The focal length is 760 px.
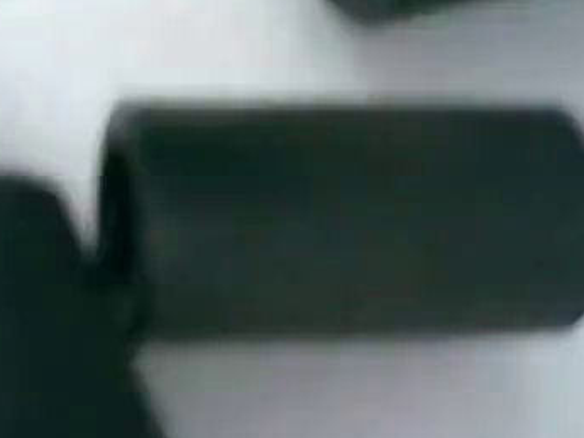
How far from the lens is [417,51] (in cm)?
14.3

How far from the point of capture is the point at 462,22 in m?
0.142

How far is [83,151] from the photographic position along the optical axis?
5.63 inches

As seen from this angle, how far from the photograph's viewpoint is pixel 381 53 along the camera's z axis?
0.143 metres

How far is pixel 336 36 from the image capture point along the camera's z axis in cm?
14.1

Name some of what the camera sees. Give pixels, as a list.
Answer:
- sleeves (342,220)

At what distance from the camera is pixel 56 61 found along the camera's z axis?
0.138 metres
